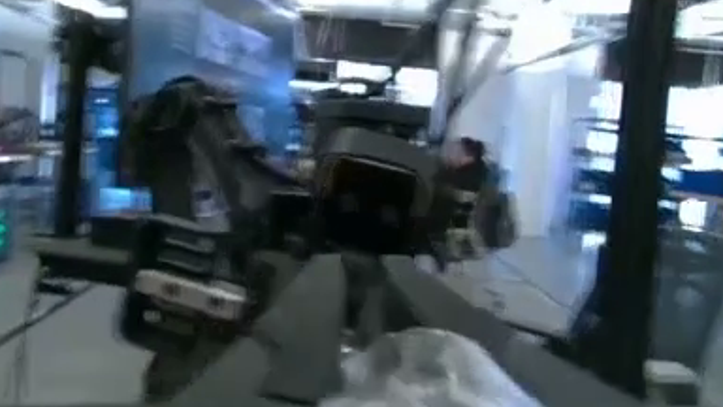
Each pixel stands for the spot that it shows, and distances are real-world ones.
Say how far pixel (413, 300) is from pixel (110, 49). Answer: Approx. 114.0 cm
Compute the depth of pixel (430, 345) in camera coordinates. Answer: Approx. 8.1 cm
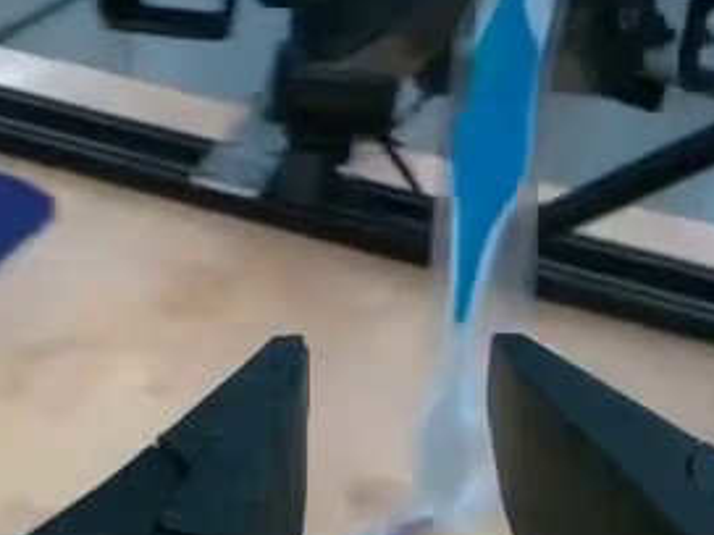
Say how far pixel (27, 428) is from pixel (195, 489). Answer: Approx. 40.7 cm
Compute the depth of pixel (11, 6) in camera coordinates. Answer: Approx. 311.1 cm
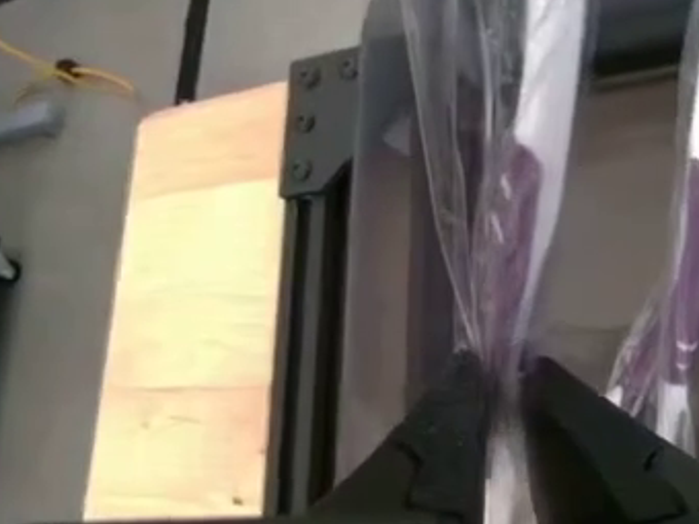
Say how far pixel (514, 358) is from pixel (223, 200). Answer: Approx. 23.7 cm
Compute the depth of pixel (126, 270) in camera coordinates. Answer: Approx. 34.1 cm
